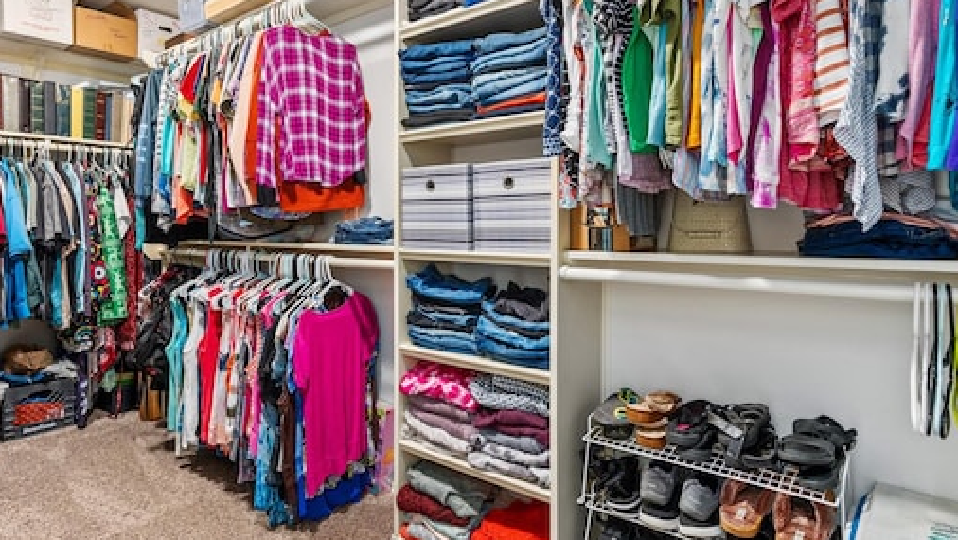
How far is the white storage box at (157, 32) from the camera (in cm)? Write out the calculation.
Opposite edges: (147, 9), (147, 64)
True size parallel to the image plane ≈ 34.5 cm
Size in the image = 64 - 9 = 55 px
Focal length ≈ 590 px
Distance from the camera = focal length * true size / size in the image = 590 * 34.5 / 55 = 370.1 cm
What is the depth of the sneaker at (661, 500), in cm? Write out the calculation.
Opposite edges: (660, 463), (657, 528)
True size parallel to the image plane ≈ 16.7 cm
Size in the image = sqrt((660 - 657)^2 + (528 - 463)^2) = 65 px
Distance from the camera = focal length * true size / size in the image = 590 * 16.7 / 65 = 151.6 cm
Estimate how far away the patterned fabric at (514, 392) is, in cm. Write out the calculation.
Opposite edges: (469, 388), (549, 399)
True size parallel to the image plane ≈ 25.0 cm
Size in the image = sqrt((549 - 469)^2 + (399 - 388)^2) = 81 px
Distance from the camera = focal length * true size / size in the image = 590 * 25.0 / 81 = 182.1 cm
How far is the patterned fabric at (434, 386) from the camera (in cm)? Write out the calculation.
Opposite edges: (399, 384), (477, 403)
True size parallel to the image plane ≈ 27.0 cm
Size in the image = sqrt((477 - 399)^2 + (403 - 384)^2) = 80 px
Distance from the camera = focal length * true size / size in the image = 590 * 27.0 / 80 = 199.1 cm
